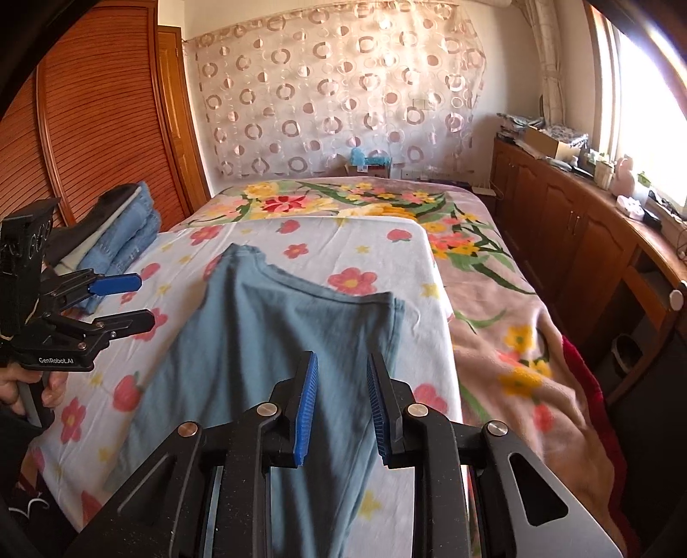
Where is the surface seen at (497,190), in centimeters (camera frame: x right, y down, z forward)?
(118.8, -81.5, 167.5)

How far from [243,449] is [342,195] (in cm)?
121.6

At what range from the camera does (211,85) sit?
4.967ft

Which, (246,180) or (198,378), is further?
(246,180)

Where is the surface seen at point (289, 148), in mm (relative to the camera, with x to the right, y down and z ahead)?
(-392, -1183, 1882)

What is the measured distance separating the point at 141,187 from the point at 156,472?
0.506 m

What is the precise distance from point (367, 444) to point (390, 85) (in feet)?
6.931

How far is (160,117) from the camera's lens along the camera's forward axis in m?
0.887

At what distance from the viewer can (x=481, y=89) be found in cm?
133.2

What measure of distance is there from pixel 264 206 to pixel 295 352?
3.438 feet

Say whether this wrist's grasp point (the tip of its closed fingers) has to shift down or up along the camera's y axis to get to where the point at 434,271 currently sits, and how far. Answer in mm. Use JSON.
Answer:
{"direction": "up", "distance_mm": 66}

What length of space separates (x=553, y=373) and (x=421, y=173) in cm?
183.7

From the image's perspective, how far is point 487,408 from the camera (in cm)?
37.3

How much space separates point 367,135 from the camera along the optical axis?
1761 mm

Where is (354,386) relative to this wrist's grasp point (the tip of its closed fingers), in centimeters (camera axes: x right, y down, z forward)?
(0.9, 2.3, 5.1)

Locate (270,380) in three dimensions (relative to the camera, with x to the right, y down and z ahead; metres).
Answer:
(-0.050, 0.059, 0.186)

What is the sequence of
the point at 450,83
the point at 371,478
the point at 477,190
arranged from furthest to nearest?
the point at 477,190
the point at 450,83
the point at 371,478

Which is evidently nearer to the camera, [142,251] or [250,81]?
[142,251]

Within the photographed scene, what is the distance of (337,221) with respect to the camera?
371mm

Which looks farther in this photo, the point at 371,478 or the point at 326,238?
the point at 326,238

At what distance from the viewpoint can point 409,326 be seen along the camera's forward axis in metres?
0.215

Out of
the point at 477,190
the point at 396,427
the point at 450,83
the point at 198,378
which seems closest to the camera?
the point at 396,427

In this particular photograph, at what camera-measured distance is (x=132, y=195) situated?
34.8 centimetres

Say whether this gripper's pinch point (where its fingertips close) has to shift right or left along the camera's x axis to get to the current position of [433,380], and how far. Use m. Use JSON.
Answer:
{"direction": "right", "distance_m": 0.066}

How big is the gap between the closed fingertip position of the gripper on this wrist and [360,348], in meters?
0.073

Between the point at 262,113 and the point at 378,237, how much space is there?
79.94 inches

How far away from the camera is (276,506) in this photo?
121 millimetres
